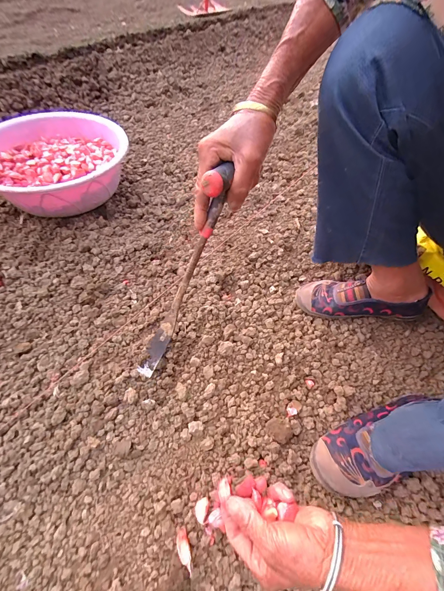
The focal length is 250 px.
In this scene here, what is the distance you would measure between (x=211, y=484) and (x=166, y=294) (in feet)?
1.137

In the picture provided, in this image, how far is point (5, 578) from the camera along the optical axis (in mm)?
313

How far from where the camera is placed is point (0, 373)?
445 millimetres

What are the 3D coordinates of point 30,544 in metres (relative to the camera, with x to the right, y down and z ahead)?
(-0.249, 0.325, 0.331)

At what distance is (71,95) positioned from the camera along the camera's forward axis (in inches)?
38.99

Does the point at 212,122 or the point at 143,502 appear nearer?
the point at 143,502

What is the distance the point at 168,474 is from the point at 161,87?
1.433 meters

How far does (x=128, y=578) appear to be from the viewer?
1.037 ft

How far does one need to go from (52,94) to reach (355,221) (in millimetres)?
1219

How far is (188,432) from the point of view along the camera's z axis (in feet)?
1.318

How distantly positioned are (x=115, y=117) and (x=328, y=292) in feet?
3.480

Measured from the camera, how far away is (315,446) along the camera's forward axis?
1.297 ft

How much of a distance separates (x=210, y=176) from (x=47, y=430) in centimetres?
44.4

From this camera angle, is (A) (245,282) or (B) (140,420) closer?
(B) (140,420)

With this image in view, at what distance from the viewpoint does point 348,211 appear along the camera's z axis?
1.203 feet

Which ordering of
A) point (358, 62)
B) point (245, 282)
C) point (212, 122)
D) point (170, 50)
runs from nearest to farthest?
1. point (358, 62)
2. point (245, 282)
3. point (212, 122)
4. point (170, 50)

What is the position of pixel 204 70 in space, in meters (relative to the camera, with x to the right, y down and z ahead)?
(-0.092, -1.176, 1.328)

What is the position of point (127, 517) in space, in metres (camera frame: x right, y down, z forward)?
(-0.130, 0.306, 0.350)

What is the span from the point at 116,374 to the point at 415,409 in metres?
0.446

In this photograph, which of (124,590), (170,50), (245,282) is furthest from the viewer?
(170,50)

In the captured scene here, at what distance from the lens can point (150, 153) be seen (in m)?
0.863

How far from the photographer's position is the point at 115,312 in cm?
51.0

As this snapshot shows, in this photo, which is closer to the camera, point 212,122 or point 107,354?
point 107,354
